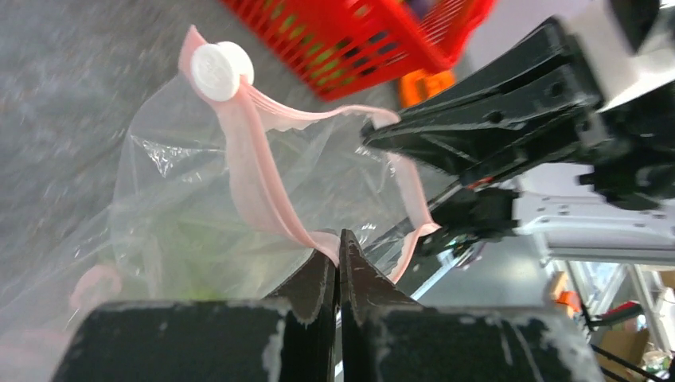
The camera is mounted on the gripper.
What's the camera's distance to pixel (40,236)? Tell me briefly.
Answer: That's 13.6 in.
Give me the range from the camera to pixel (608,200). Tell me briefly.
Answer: Pixel (608,200) sits about 11.4 in away.
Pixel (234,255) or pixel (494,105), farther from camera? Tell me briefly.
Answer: Pixel (234,255) sits farther back.
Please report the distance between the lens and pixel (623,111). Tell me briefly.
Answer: 8.9 in, roughly.
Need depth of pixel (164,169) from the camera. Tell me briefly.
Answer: Looks like 10.8 in.
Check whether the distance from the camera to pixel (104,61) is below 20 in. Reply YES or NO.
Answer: YES.
